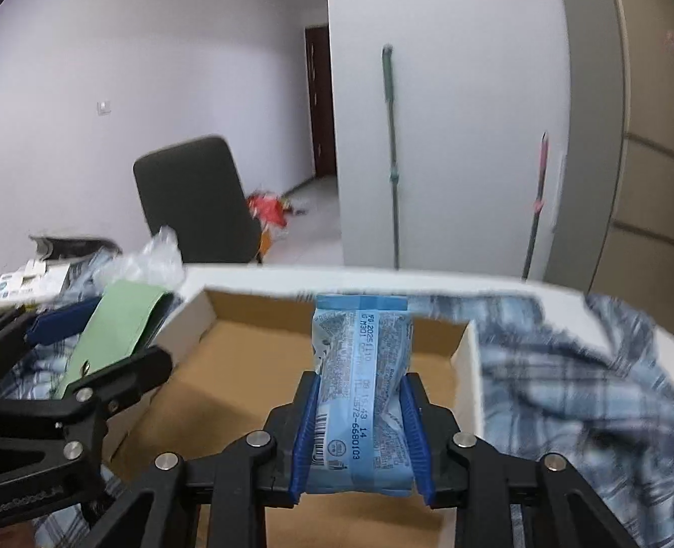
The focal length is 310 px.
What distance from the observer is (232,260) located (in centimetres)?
109.1

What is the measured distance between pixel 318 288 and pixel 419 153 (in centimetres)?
98.8

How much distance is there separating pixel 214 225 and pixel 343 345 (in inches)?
39.26

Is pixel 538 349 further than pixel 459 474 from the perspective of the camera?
Yes

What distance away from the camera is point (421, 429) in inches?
3.03

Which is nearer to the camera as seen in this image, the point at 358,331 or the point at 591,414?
the point at 358,331

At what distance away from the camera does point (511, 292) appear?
30.3 centimetres

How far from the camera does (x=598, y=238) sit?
0.65 metres

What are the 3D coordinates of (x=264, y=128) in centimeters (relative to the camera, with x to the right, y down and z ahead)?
(-73.5, -146.2, 279.0)

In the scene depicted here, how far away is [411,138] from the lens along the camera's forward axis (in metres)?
1.11

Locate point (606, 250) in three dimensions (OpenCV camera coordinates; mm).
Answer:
(737, -87, 611)

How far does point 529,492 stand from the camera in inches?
2.04

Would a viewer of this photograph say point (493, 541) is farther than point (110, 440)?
No

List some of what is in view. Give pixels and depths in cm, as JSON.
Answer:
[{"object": "blue packet", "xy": [361, 398], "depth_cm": 9.3}, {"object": "blue plaid cloth", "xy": [610, 393], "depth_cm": 13.3}, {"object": "open cardboard box", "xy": [238, 368], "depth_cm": 23.6}]

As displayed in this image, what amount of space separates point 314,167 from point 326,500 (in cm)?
419.0

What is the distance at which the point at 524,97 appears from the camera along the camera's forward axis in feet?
2.84

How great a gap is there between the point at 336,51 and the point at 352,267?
0.99m

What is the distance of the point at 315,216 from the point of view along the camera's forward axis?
2.79 m
